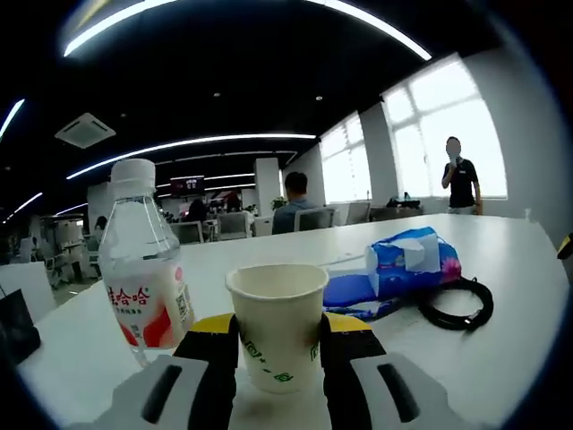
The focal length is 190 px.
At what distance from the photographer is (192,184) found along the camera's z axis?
3.048 m

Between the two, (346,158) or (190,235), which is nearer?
(190,235)

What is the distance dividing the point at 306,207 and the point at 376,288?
4.698 feet

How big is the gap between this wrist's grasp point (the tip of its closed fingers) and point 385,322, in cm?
15.0

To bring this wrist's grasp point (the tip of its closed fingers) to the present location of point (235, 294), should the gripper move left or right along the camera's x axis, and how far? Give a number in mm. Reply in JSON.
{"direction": "left", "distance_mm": 23}

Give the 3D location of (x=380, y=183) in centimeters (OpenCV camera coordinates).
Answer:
(161.9, -74.5, 282.2)

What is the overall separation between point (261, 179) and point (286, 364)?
5855 millimetres

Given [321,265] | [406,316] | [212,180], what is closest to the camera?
[406,316]

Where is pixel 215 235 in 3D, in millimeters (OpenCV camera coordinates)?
(-1047, 115, 2788)

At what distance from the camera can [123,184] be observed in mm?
79

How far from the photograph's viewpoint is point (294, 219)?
159.7 cm

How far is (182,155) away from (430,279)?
5.824 meters

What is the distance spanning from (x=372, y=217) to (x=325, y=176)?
2.335 m

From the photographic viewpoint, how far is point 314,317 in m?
0.092

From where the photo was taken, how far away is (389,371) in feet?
0.151

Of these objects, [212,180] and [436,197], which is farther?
[212,180]

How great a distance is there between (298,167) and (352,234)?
5788 mm

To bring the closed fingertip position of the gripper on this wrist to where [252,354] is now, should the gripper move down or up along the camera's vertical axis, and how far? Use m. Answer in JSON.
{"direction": "down", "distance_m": 0.026}

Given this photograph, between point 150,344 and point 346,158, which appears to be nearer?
point 150,344

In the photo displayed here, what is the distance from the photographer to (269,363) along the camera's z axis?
9.1 cm

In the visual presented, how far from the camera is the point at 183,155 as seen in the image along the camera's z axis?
4631 mm

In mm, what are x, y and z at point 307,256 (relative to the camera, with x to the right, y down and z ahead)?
(67, 80, 521)

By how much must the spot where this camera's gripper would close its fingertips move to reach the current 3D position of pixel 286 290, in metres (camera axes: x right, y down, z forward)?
(0.005, -0.006, 0.006)

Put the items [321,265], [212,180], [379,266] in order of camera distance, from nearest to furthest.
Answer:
1. [379,266]
2. [321,265]
3. [212,180]

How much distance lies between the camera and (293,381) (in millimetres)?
93

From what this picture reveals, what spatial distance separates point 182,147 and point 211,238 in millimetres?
3059

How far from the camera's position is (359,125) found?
3094 mm
